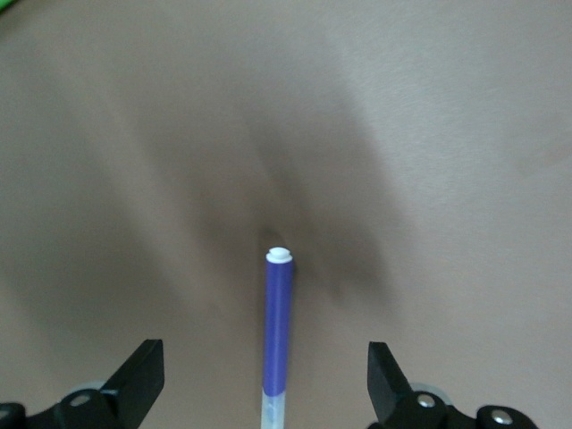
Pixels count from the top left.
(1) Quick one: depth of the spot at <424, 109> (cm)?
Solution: approx. 17.5 cm
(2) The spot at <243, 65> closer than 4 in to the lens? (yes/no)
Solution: no
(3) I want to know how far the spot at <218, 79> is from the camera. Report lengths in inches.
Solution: approx. 7.4 in
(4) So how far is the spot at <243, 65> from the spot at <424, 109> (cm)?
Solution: approx. 9.6 cm
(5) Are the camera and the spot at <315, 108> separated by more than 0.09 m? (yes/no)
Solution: yes
